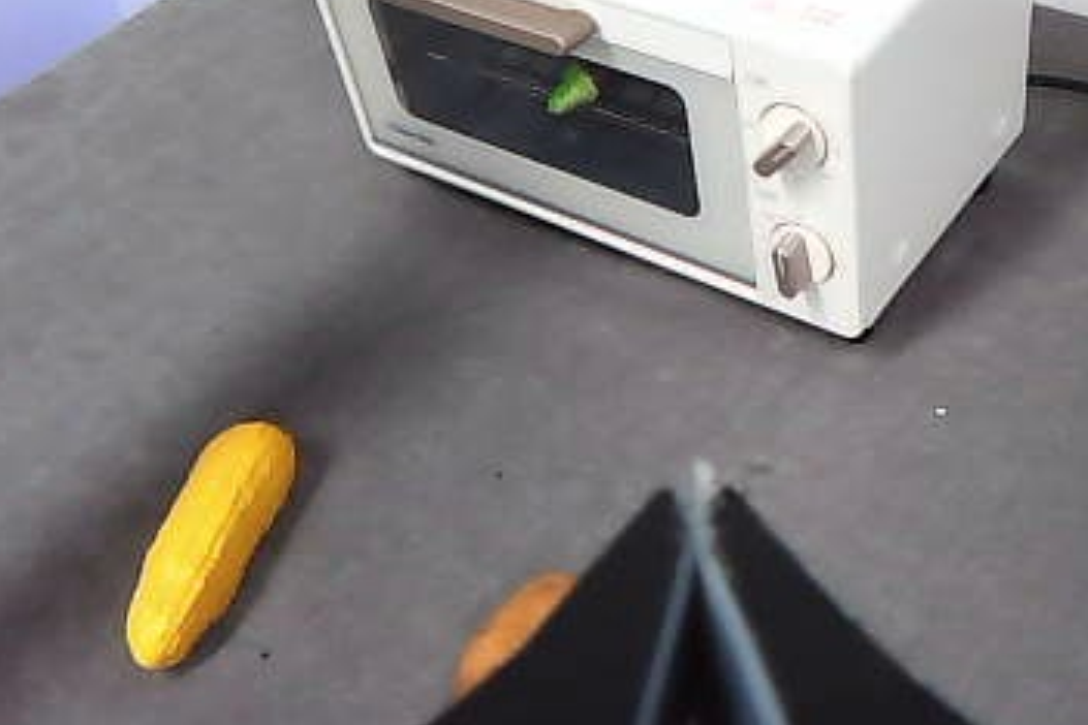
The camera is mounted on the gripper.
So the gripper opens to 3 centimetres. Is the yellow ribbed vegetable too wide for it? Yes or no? yes
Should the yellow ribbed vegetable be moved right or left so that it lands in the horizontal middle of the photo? right
